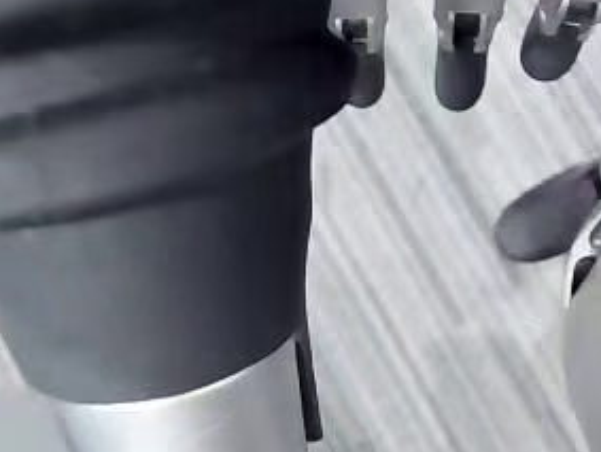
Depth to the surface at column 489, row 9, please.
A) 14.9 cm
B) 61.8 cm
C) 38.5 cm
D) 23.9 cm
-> A
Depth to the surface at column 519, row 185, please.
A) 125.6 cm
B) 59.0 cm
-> B
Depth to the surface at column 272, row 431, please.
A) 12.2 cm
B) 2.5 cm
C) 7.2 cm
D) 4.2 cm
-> C
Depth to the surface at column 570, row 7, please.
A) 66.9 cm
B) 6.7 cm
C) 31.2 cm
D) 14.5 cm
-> D
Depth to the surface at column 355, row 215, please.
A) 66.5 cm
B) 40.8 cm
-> A
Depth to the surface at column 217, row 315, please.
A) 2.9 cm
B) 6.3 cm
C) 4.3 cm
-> B
